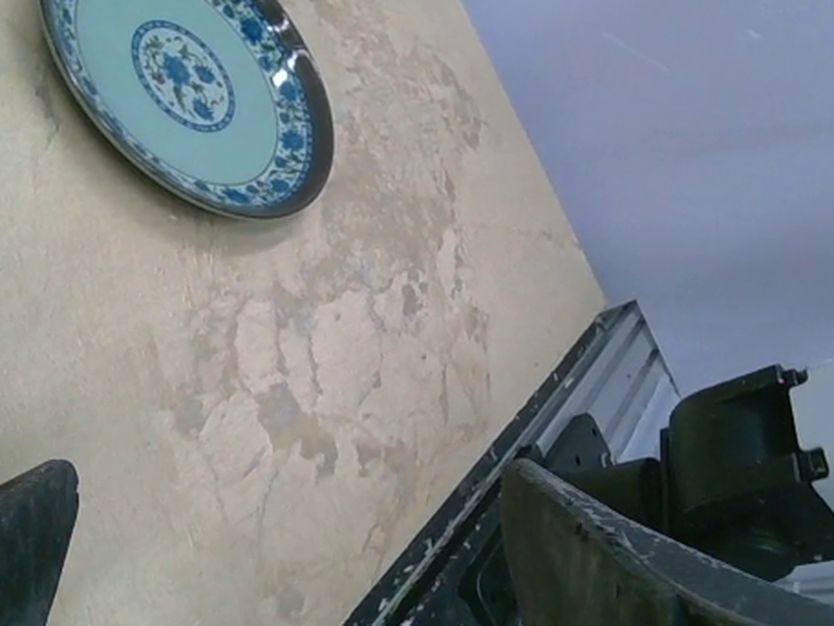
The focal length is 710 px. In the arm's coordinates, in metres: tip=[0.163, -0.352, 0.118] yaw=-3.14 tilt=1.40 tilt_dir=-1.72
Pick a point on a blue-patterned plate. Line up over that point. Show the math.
Blue-patterned plate: pixel (178, 50)
Where the gripper would land: (62, 564)
Error right in the image ≈ 0.003 m
Error up in the image ≈ 0.223 m
Image right, in the arm's axes = (cos(yaw), sin(yaw)) = (cos(-3.14), sin(-3.14)) = (-1.000, -0.002)
Image up, in the arm's axes = (-sin(yaw), cos(yaw)) = (0.002, -1.000)
Move = error right × image right + error up × image up = 0.003 × (-1.000, -0.002) + 0.223 × (0.002, -1.000) = (-0.003, -0.223) m
New position = tip + move = (0.163, -0.352) + (-0.003, -0.223) = (0.160, -0.575) m
Distance to move = √((-0.003)² + (-0.223)²) = 0.223 m
Lined up already (within 0.02 m)? 0.223 ≥ 0.02, so no
